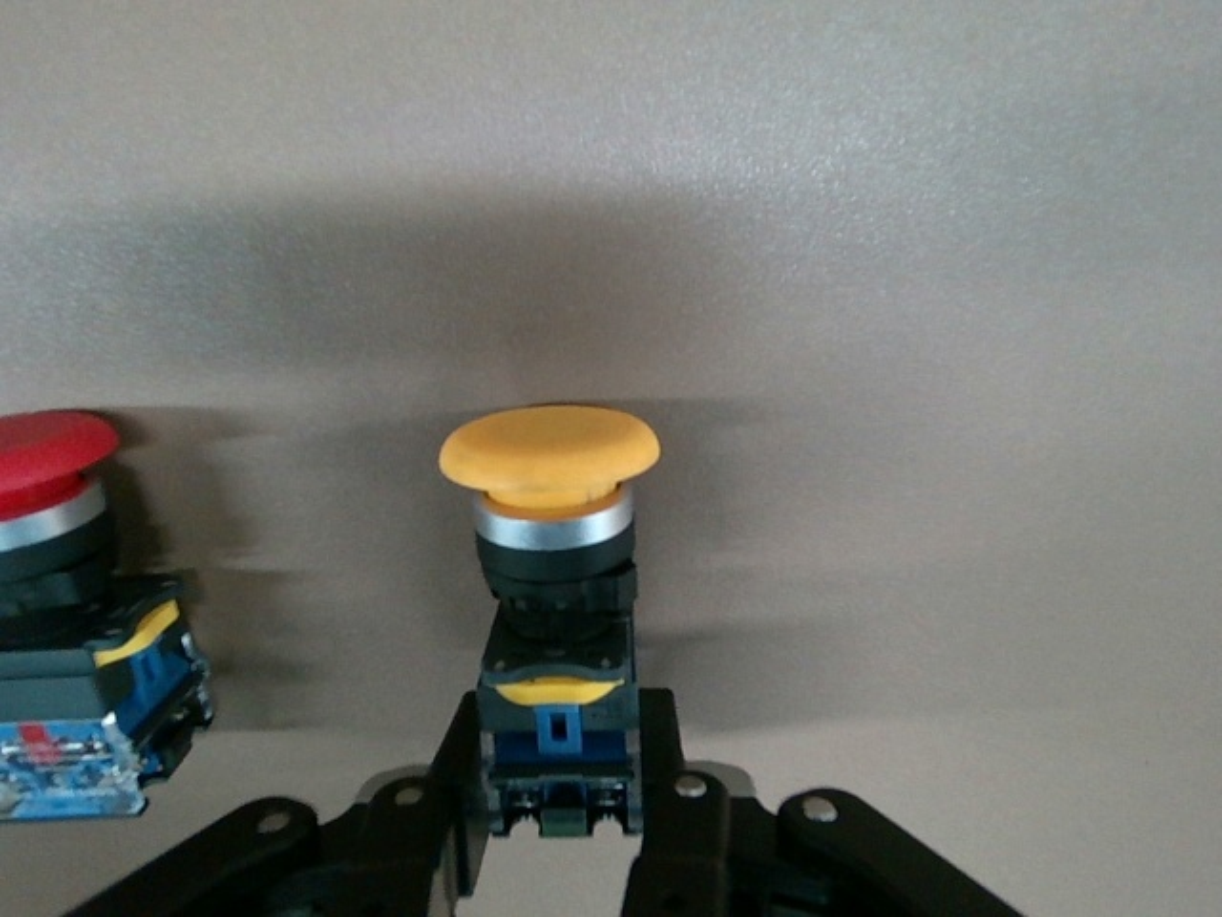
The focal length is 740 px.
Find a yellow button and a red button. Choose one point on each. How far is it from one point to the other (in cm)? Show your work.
Yellow button: at (548, 457), depth ~ 12.6 cm
Red button: at (48, 447), depth ~ 13.5 cm
Gap in the image plane ~ 9.4 cm
Depth gap = 13.5 - 12.6 = 0.9 cm
Straight-line distance = sqrt(gap in the image plane**2 + depth gap**2) = sqrt(9.4**2 + 0.9**2) = 9.4 cm
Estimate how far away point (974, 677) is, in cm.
17.0
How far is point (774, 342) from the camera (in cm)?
14.7
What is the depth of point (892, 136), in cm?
13.6
